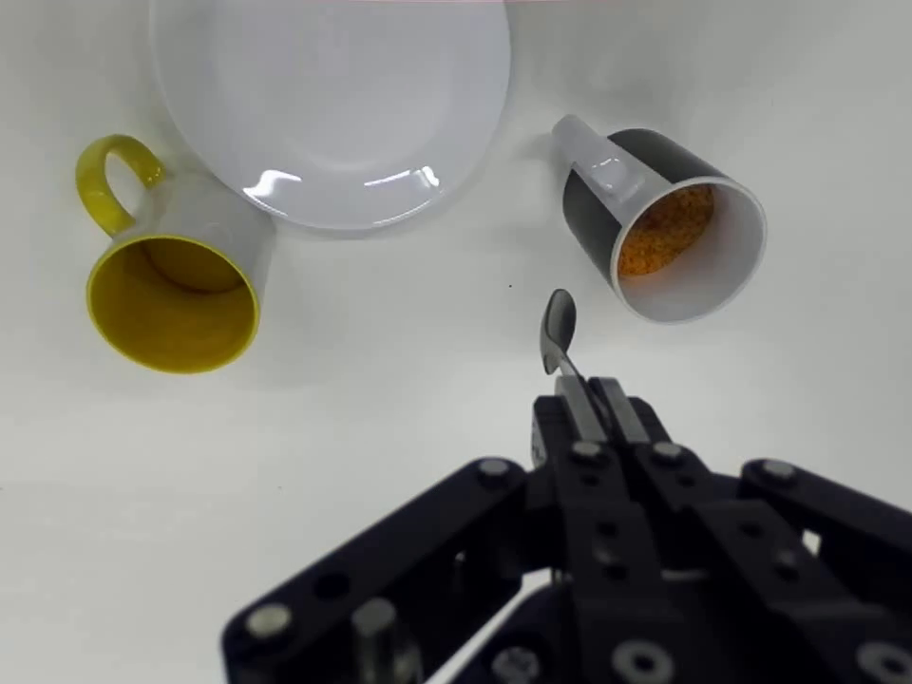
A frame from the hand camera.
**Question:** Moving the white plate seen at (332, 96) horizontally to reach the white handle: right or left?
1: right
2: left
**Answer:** 1

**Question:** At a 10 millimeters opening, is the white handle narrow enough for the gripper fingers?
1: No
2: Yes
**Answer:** 1

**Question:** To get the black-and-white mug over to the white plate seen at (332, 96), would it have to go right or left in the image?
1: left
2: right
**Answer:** 1

